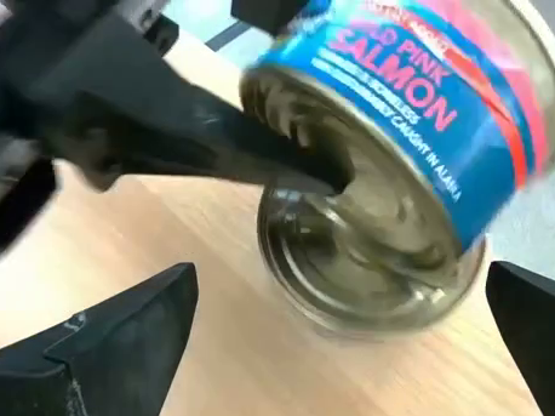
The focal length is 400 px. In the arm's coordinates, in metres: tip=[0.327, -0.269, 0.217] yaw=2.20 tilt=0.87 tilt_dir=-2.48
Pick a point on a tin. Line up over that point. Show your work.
Tin: pixel (417, 85)
Going straight down, the gripper lands at: (343, 340)
Offset right in the image ≈ 0.012 m
Offset up in the image ≈ 0.028 m
Image right, in the arm's axes = (cos(yaw), sin(yaw)) = (cos(2.20), sin(2.20)) = (-0.589, 0.808)
Image up, in the arm's axes = (-sin(yaw), cos(yaw)) = (-0.808, -0.589)
Move = offset right × image right + offset up × image up = 0.012 × (-0.589, 0.808) + 0.028 × (-0.808, -0.589) = (-0.030, -0.007) m
New position = tip + move = (0.327, -0.269) + (-0.030, -0.007) = (0.297, -0.276) m
Length of the move = √((-0.030)² + (-0.007)²) = 0.031 m
Lined up to begin with (within 0.02 m)? 0.031 ≥ 0.02, so no
